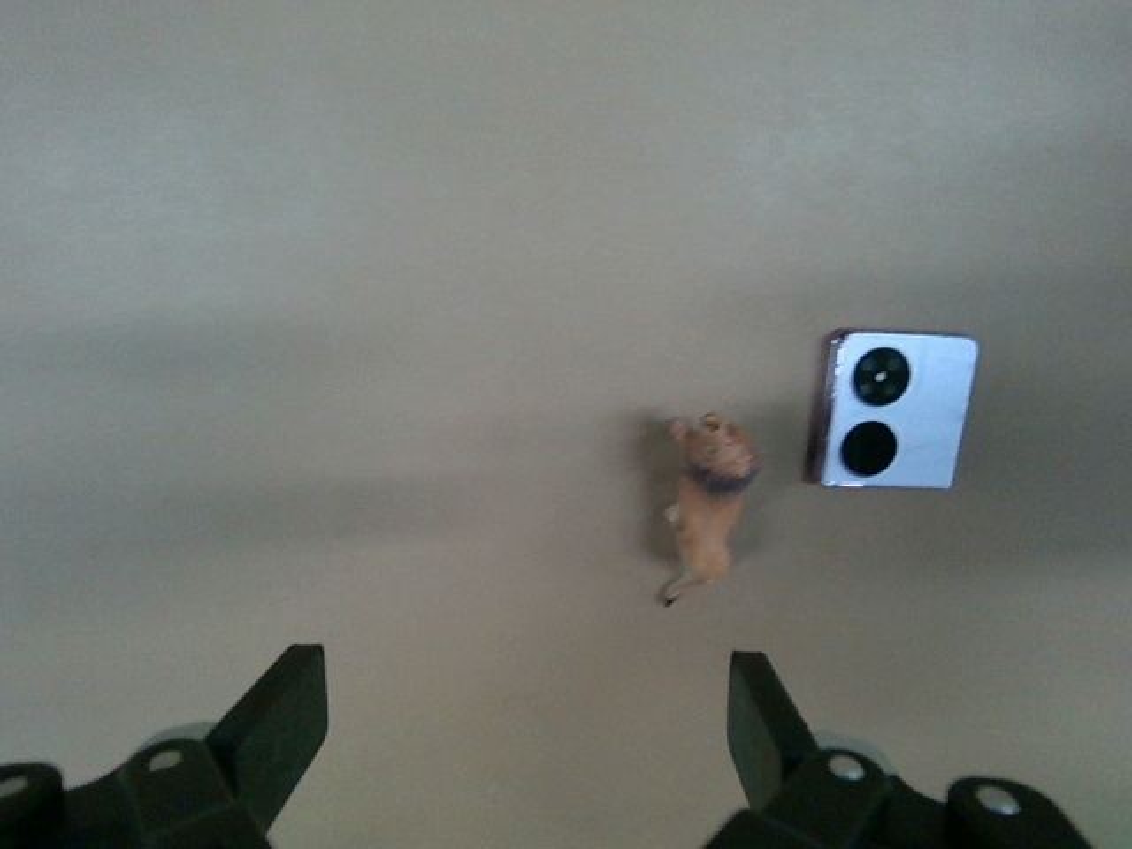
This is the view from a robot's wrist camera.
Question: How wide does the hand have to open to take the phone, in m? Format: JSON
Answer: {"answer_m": 0.079}

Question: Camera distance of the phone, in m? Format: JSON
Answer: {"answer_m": 0.358}

